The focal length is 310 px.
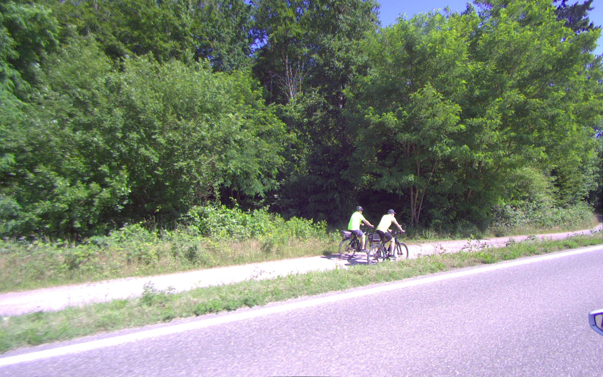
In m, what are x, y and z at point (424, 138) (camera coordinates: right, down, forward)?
(5.91, -2.46, 15.14)

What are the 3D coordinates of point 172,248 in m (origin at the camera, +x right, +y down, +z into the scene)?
(-3.97, 1.68, 9.35)

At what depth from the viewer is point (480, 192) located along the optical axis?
58.8 feet

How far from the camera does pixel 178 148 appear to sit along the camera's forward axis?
1137cm

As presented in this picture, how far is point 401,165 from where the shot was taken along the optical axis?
15.7 metres

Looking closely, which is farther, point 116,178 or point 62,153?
point 62,153

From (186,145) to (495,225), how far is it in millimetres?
17644

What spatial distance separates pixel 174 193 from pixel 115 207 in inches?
73.7

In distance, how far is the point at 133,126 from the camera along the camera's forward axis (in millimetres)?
10474

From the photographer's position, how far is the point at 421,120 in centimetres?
1315

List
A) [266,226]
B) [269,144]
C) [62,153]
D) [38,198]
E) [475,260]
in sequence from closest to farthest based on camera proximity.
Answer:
[475,260], [38,198], [62,153], [266,226], [269,144]

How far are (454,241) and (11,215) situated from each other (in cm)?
1638

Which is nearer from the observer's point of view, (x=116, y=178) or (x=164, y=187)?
(x=116, y=178)

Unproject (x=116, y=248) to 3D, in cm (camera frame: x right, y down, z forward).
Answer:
(-531, 157, 878)

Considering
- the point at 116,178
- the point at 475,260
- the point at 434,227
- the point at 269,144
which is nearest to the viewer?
the point at 475,260

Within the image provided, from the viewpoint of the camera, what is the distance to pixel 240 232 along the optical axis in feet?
37.1

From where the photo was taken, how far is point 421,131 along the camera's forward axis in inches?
502

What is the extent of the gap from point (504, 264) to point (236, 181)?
17.1 metres

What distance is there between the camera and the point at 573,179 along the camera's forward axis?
3150 cm

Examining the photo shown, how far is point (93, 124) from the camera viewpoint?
9297 millimetres

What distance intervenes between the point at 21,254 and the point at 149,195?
4492 millimetres

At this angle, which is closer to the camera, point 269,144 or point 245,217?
point 245,217

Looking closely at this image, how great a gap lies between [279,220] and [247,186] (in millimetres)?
4507
